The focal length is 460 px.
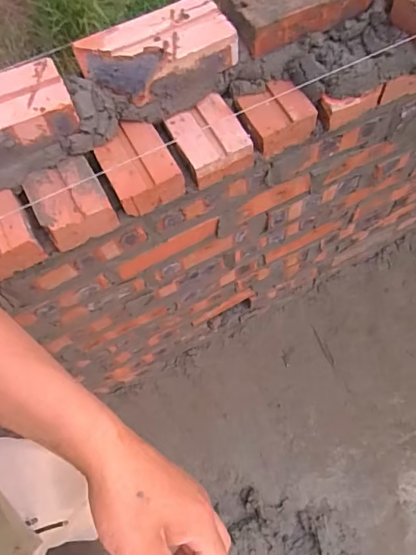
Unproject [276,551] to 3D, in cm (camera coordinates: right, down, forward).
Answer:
(16.6, 66.3, 106.5)

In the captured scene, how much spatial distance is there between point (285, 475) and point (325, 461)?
0.353 feet

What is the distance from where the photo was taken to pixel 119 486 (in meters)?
0.300

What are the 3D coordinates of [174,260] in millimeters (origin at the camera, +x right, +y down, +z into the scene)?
(-57, -29, 833)

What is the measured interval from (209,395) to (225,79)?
2.663 ft

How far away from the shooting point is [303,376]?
1.226 metres

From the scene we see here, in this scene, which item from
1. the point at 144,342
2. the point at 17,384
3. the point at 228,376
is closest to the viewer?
the point at 17,384

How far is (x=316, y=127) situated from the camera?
70.7 centimetres

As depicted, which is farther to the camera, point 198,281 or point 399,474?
point 399,474

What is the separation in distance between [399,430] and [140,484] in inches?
41.07

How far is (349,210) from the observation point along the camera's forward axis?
1.005 metres

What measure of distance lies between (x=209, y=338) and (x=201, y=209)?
1.900 feet

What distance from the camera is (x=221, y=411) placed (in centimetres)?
121.5

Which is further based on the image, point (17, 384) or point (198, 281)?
point (198, 281)

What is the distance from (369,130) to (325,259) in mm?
460

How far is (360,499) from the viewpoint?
1.098 meters

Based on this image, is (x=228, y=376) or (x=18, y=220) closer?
(x=18, y=220)

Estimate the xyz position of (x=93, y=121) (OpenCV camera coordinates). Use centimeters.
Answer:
(-15.1, -20.7, 65.0)

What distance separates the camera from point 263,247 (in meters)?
0.957

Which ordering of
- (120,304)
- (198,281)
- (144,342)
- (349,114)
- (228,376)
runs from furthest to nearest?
(228,376), (144,342), (198,281), (120,304), (349,114)

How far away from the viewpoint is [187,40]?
2.129 ft

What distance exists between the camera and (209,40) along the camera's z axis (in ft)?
2.125

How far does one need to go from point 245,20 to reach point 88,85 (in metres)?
0.239
